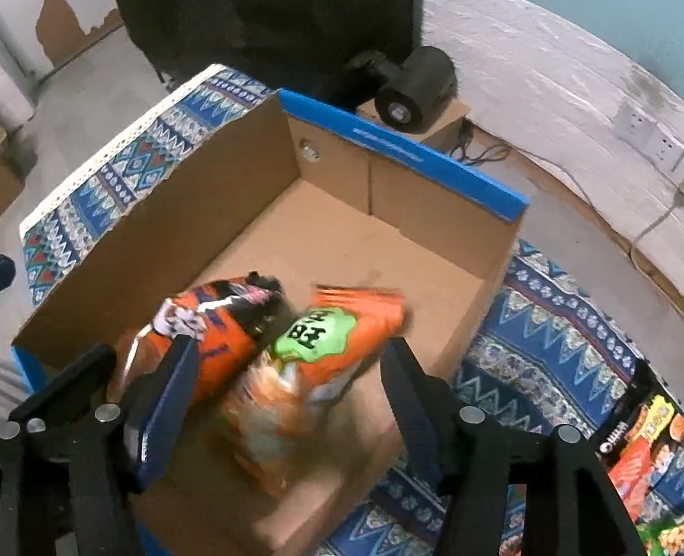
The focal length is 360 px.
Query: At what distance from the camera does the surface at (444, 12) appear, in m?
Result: 0.623
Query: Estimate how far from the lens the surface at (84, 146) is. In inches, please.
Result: 39.7
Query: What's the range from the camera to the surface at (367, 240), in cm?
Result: 32.8
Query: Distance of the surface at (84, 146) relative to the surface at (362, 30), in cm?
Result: 108.3
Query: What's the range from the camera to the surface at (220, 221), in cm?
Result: 30.2
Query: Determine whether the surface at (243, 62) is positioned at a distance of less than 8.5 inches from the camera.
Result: no
